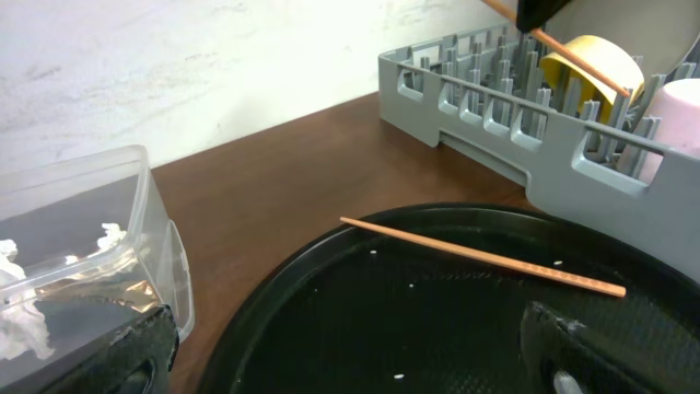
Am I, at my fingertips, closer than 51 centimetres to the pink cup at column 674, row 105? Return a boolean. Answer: True
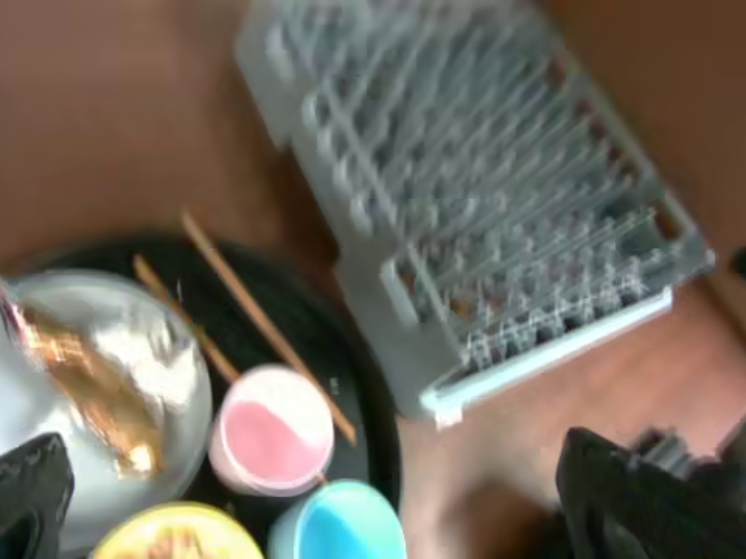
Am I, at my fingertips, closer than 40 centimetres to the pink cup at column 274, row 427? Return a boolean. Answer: True
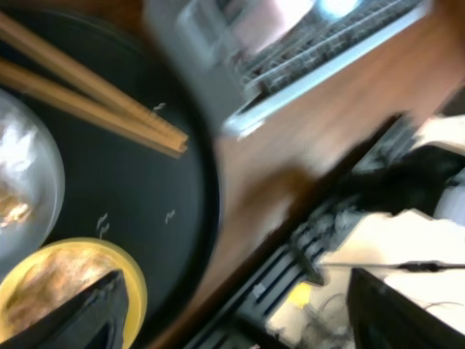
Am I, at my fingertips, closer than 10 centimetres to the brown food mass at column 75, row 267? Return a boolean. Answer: False
